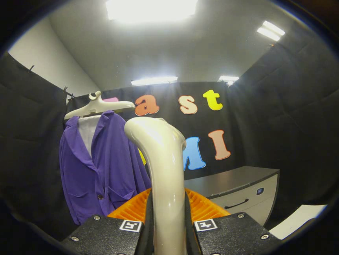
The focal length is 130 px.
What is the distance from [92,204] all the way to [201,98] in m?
1.30

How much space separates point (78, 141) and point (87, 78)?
2.99 metres

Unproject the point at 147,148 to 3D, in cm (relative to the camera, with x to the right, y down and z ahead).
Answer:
(-2.3, 2.4, 12.8)

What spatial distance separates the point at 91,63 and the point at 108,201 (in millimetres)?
3089

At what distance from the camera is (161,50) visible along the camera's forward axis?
2221 mm

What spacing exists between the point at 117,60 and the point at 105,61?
0.28m

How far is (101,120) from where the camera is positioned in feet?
1.54

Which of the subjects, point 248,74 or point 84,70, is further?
point 84,70

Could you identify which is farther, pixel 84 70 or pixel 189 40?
pixel 84 70

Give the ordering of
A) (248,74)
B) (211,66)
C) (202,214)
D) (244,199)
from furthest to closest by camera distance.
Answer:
(211,66) → (248,74) → (244,199) → (202,214)

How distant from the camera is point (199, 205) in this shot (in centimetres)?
8.6

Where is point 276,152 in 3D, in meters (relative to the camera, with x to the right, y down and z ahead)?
(0.802, 0.203, 0.698)

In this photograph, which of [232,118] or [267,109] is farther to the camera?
[232,118]

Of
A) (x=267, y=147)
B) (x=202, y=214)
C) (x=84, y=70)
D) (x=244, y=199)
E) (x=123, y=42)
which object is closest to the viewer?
(x=202, y=214)

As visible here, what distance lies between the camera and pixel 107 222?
53 mm

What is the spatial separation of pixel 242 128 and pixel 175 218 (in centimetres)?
117.9

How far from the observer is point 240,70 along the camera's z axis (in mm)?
2915

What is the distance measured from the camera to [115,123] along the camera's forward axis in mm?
487

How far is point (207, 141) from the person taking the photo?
3.542 ft

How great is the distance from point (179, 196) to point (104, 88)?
4.01 meters

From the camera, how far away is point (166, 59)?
2.54 metres

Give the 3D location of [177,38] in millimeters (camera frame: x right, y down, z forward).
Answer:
(155, -1957, 1895)

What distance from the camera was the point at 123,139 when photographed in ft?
1.54
